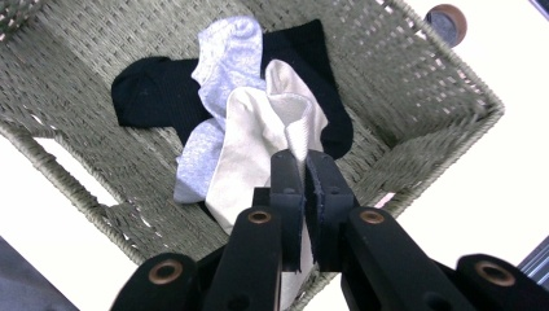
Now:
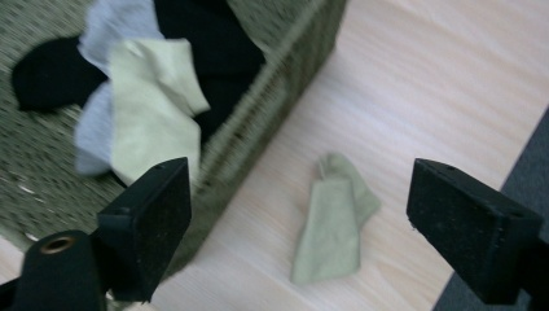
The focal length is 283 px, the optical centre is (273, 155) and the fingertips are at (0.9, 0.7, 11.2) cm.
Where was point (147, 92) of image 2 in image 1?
[253, 147]
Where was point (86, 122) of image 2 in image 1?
[189, 158]
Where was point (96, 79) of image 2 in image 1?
[199, 114]
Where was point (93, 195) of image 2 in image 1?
[185, 222]
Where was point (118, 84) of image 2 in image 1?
[230, 138]
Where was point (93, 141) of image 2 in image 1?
[193, 176]
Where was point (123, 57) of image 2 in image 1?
[238, 111]
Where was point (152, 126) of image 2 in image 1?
[249, 175]
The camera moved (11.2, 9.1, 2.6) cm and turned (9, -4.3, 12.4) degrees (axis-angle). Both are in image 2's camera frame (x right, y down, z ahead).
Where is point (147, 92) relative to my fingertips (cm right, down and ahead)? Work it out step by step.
Same point in image 1: (253, 147)
Lens distortion: small
With the camera's turn undone = (253, 147) rotated by (-9, 4.3, -12.4) degrees = (278, 194)
Disparity in x = 278 - 147 = 131 px
Pixels from centre = 278 - 273 = 5 px
Depth = (focal length × move right - pixels from centre × move ahead) / disparity = (283 × 11.2 - 5 × 2.6) / 131 = (3169.6 - 13) / 131 = 3156.6 / 131 = 24.1 cm
Right of the camera ≈ -10.9 cm
Down from the camera ≈ -5.4 cm
From the fingertips = (right, down, depth) - fingertips = (-10.9, -5.4, 24.1) - (0.9, 0.7, 11.2) = (-11.8, -6.1, 12.9) cm
Between the fingers? no
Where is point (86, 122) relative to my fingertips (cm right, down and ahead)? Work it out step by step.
Same point in image 1: (189, 158)
Lens distortion: small
With the camera's turn undone = (189, 158) rotated by (-9, 4.3, -12.4) degrees = (218, 218)
Disparity in x = 218 - 86 = 132 px
Pixels from centre = 218 - 273 = -55 px
Depth = (focal length × move right - pixels from centre × move ahead) / disparity = (283 × 11.2 - (-55) × 2.6) / 132 = (3169.6 - (-143)) / 132 = 3312.6 / 132 = 25.1 cm
Right of the camera ≈ -16.9 cm
Down from the camera ≈ -2.9 cm
From the fingertips = (right, down, depth) - fingertips = (-16.9, -2.9, 25.1) - (0.9, 0.7, 11.2) = (-17.8, -3.6, 13.9) cm
Between the fingers? no
